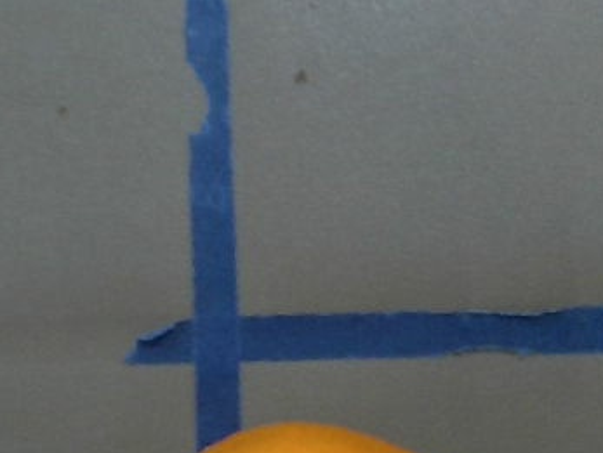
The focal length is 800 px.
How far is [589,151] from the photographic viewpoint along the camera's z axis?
0.577ft

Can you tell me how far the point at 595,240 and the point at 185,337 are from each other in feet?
0.29

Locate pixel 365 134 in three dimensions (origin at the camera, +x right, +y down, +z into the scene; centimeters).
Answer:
(1.4, -2.0, 17.7)

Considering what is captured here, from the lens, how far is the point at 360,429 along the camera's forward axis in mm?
172

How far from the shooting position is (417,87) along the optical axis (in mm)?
177

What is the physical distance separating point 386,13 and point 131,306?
3.38 inches

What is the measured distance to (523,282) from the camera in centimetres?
17.4

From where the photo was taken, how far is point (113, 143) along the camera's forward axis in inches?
6.96

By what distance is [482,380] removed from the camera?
0.567ft

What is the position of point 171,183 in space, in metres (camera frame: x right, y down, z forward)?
(-0.029, -0.010, 0.176)

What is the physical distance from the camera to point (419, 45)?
0.18m

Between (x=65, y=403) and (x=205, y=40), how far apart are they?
86 millimetres

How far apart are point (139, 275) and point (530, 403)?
87mm

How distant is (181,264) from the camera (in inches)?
6.89

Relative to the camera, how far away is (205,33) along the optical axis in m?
0.18

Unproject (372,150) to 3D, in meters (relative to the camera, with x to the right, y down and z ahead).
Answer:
(0.015, -0.017, 0.176)

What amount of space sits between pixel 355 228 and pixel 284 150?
2.3 centimetres

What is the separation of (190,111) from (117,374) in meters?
0.06
